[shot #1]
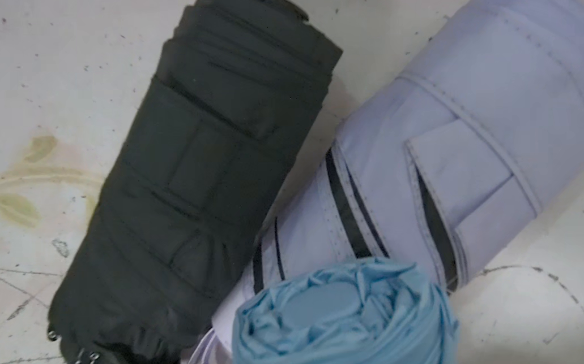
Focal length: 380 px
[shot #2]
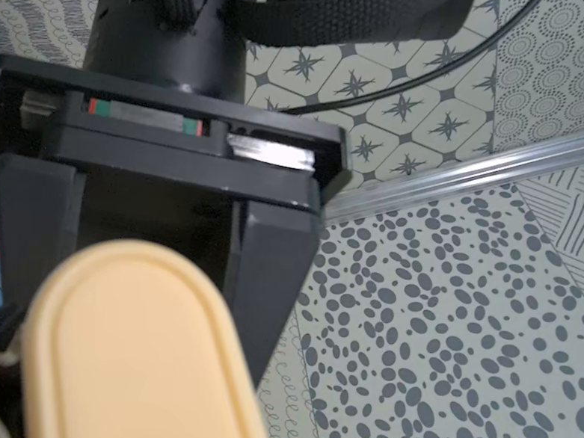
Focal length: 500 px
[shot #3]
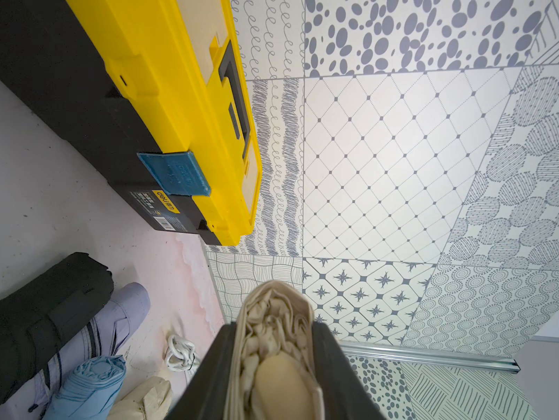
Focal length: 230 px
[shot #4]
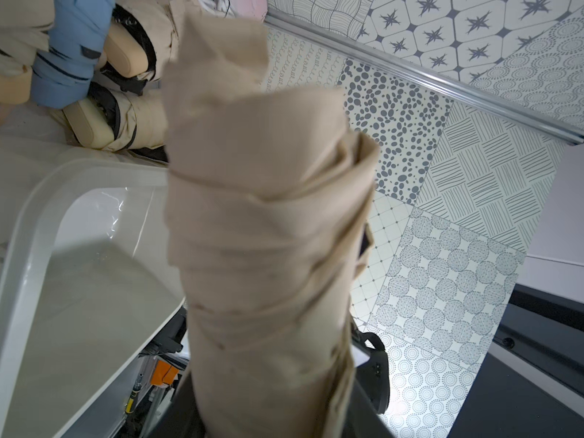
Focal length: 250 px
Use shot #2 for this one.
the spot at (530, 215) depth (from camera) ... 86.0 centimetres
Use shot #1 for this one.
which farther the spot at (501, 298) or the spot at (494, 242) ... the spot at (501, 298)
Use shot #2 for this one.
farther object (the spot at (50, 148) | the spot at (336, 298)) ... the spot at (336, 298)
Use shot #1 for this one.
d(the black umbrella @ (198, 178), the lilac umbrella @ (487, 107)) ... 9.2 centimetres
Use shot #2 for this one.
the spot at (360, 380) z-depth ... 75.3 centimetres
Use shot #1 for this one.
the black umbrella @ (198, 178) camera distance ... 12.4 centimetres
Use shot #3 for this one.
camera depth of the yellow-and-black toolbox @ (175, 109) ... 19.6 centimetres
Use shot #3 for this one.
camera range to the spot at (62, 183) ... 25.7 centimetres
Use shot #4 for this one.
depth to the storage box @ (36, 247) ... 10.4 centimetres
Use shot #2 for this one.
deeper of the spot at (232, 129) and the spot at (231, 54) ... the spot at (231, 54)
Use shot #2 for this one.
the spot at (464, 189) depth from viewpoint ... 89.8 centimetres
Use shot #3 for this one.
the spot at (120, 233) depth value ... 34.0 centimetres
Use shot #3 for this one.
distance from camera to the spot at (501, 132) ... 42.7 centimetres
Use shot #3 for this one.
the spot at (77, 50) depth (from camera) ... 15.5 centimetres
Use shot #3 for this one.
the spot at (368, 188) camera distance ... 51.5 centimetres
